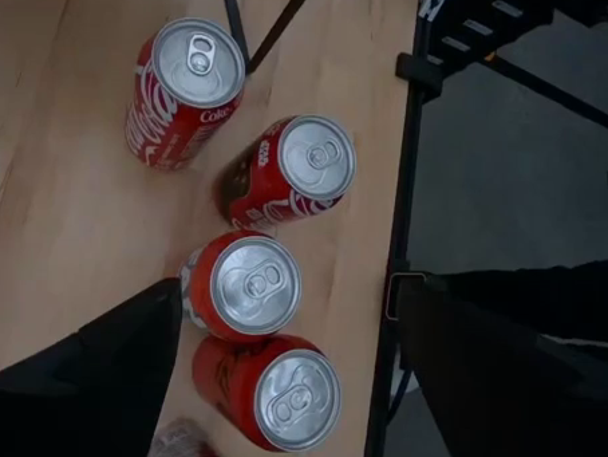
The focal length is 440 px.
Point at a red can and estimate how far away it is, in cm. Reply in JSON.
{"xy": [284, 181], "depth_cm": 25.6}
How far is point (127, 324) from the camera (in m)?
0.077
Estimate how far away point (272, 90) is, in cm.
40.1
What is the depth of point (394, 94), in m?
0.452
